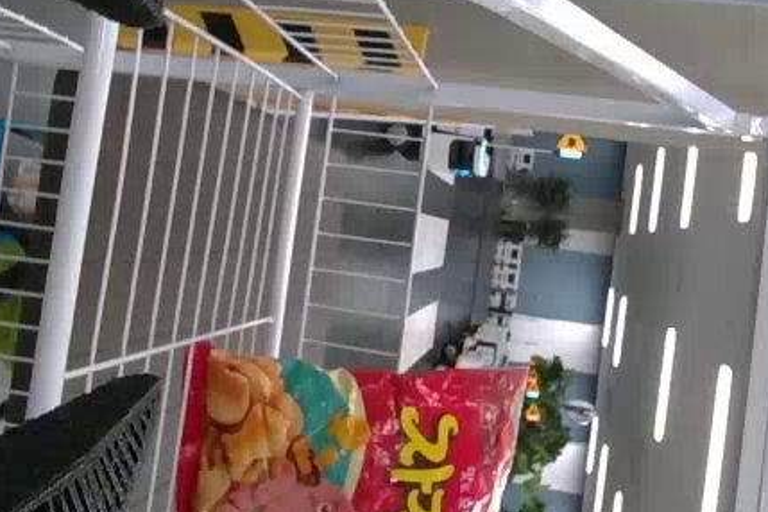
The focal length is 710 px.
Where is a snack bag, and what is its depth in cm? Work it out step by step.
Position in the image: (373, 473)
Edges: (178, 480), (498, 505)
Size in the image = sqrt((498 - 178)^2 + (505 - 480)^2) = 321 px
True size ≈ 20.9 cm
Distance from the camera = focal length * true size / size in the image = 710 * 20.9 / 321 = 46.2 cm
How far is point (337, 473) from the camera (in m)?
0.424
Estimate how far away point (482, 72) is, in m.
1.554
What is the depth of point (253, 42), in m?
1.608
